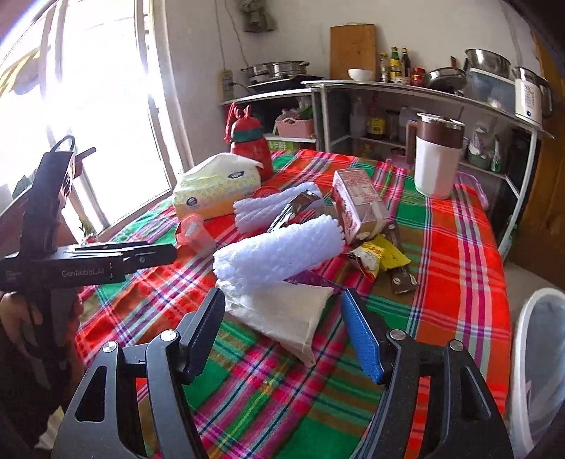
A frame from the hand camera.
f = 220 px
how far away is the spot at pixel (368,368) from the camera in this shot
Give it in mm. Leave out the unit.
70
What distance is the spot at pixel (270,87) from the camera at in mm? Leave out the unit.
975
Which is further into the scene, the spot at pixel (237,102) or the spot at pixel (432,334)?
spot at pixel (237,102)
